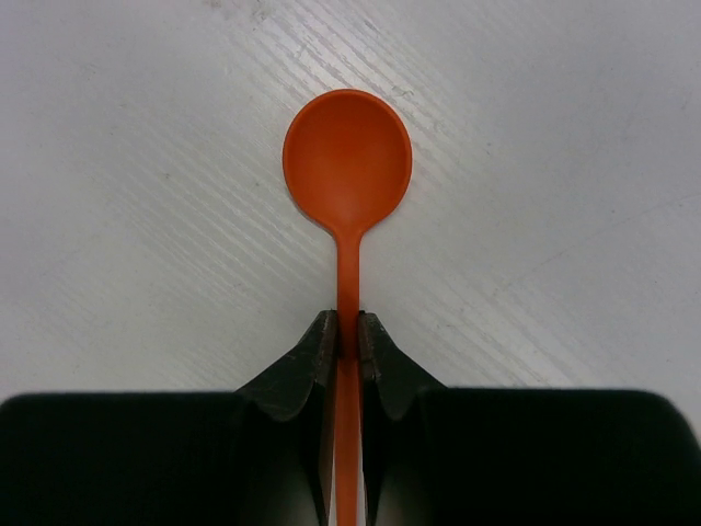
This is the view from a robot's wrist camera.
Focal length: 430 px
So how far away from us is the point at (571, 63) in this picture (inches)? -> 5.7 inches.
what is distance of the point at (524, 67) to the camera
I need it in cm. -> 14.4 centimetres.
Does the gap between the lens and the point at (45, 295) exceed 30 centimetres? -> No.
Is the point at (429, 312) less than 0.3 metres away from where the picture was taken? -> Yes.
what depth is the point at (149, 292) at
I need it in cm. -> 14.8 centimetres.
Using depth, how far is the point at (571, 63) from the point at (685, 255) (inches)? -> 3.1 inches.
